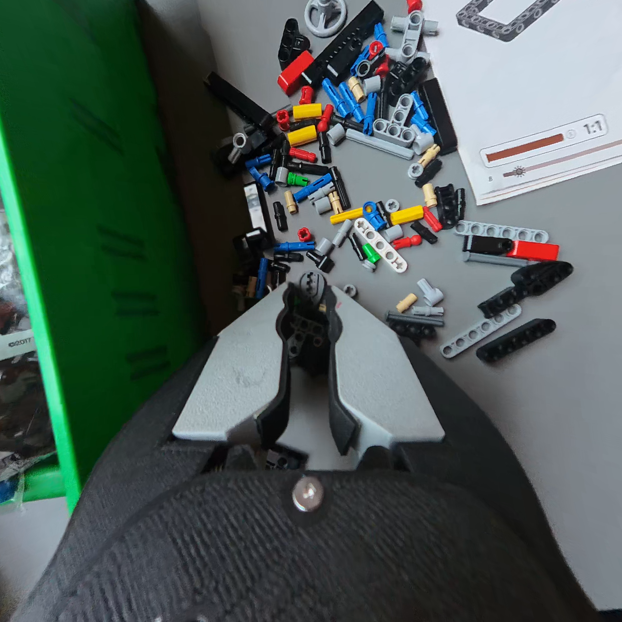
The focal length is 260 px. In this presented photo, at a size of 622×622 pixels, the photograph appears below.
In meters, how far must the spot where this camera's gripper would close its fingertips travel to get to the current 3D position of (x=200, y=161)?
0.104

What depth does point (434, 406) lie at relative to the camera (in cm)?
7.1

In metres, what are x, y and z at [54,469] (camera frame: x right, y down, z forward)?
(-0.123, 0.076, 0.125)

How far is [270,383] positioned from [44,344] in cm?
5.6

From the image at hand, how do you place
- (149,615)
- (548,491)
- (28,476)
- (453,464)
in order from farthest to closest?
1. (548,491)
2. (28,476)
3. (453,464)
4. (149,615)

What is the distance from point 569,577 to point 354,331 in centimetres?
7.0

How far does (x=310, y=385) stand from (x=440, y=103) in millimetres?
173

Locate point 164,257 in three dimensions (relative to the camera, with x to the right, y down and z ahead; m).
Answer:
(-0.073, -0.027, 0.129)

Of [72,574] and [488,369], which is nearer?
[72,574]

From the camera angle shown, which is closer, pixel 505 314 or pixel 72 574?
pixel 72 574

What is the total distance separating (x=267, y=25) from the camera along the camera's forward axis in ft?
0.507

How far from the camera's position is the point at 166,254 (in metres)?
0.132

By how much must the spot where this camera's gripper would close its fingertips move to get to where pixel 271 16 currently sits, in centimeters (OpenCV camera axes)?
(-2.3, -15.9, 0.2)

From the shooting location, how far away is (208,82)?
0.152 metres

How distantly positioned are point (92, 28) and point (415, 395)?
19.1cm

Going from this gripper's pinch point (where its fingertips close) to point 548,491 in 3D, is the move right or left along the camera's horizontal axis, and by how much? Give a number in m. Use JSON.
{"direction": "right", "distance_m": 0.134}

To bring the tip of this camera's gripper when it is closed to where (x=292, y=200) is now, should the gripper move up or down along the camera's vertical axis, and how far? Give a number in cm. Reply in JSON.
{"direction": "up", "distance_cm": 5.0}

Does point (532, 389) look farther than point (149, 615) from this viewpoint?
Yes

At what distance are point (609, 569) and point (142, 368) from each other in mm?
261

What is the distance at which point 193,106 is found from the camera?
6.37 inches

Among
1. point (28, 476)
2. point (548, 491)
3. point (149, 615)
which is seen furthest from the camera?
point (548, 491)

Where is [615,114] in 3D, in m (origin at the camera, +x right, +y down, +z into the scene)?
(0.157, -0.101, 0.134)

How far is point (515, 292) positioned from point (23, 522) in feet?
1.180

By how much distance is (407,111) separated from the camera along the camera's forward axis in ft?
0.459

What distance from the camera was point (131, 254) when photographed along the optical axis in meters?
0.104

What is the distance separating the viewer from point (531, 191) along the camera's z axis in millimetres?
142

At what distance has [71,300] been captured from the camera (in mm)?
72
